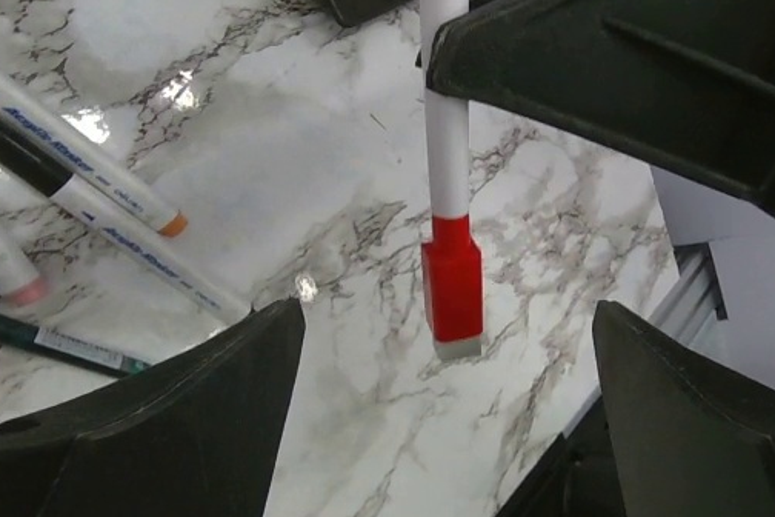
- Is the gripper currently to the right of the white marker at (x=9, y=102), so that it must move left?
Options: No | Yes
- Yes
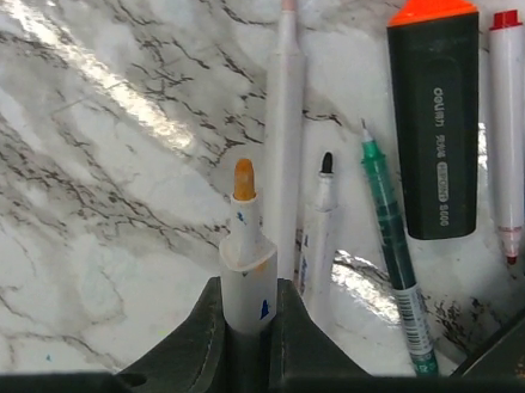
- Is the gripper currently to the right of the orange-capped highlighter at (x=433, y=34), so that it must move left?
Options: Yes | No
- No
